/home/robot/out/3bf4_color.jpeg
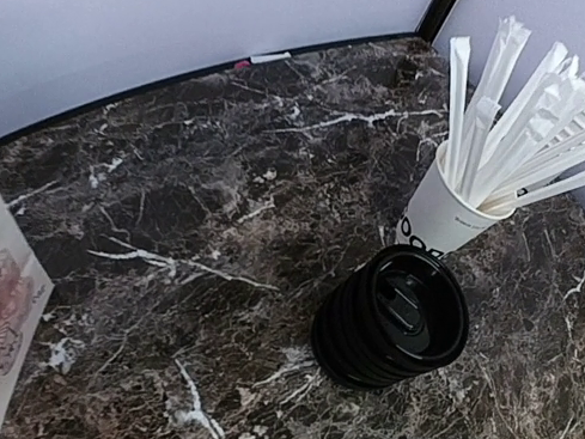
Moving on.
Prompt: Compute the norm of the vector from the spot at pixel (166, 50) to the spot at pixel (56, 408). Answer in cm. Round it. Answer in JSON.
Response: {"value_cm": 41}

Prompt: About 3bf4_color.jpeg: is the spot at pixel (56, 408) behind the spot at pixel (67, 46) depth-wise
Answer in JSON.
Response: {"value": false}

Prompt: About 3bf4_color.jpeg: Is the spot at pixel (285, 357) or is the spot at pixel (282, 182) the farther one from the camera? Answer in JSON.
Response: {"value": "spot at pixel (282, 182)"}

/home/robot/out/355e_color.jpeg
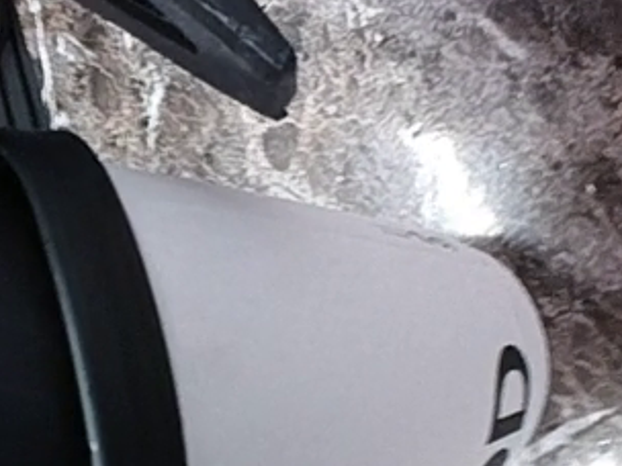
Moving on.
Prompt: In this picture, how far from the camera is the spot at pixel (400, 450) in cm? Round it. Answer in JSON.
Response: {"value_cm": 10}

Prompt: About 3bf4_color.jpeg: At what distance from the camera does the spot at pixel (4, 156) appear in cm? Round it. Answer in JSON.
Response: {"value_cm": 35}

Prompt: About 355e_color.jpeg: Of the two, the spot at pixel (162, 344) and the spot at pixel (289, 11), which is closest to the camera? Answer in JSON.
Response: {"value": "spot at pixel (162, 344)"}

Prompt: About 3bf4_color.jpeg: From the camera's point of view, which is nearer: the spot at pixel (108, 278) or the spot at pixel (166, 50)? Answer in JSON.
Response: {"value": "spot at pixel (108, 278)"}

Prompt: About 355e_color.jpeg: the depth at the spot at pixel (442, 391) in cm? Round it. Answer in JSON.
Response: {"value_cm": 11}

